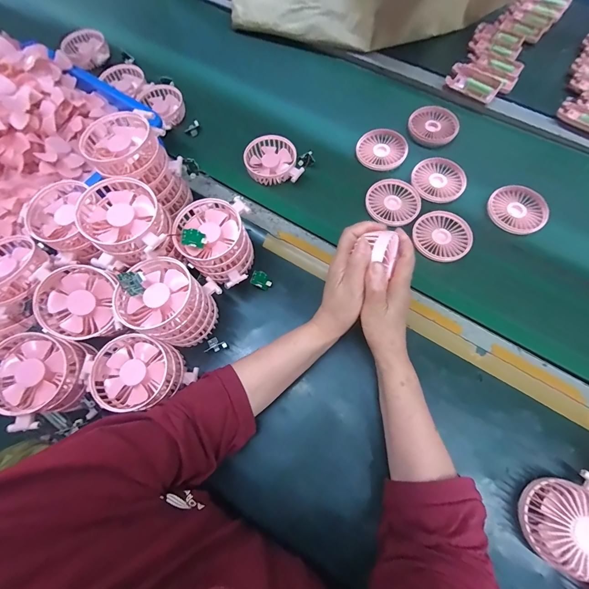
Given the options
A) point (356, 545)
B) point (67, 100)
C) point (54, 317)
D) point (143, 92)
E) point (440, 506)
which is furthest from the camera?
point (143, 92)

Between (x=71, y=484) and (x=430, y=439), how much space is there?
12.85 inches

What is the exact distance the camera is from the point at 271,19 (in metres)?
0.68

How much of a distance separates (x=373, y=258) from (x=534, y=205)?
0.36 metres

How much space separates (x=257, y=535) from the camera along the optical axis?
0.32 metres

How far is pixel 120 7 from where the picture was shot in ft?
3.43

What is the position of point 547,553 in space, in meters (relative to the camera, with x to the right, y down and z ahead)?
(0.265, 0.271, 0.326)

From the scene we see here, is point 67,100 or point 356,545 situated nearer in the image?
point 356,545

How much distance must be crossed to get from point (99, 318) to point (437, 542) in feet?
1.48

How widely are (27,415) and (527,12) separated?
114.8cm

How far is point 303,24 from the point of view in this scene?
2.154 feet

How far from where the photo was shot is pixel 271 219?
52.6 cm

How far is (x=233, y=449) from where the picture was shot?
0.39 m

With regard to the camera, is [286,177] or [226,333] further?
[286,177]

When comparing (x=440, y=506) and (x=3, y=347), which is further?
(x=3, y=347)

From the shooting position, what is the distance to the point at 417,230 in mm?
504

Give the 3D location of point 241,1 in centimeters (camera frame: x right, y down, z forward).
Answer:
(-11.4, -63.6, 67.5)

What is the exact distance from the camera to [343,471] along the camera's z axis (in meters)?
0.39

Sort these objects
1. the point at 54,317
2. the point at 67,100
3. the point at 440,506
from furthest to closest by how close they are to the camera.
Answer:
1. the point at 67,100
2. the point at 54,317
3. the point at 440,506

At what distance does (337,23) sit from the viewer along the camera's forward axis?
2.099 feet

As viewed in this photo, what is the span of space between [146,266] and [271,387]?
0.21 meters

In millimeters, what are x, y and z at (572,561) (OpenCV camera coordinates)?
(280, 269, 313)

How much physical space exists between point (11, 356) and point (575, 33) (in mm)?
1148
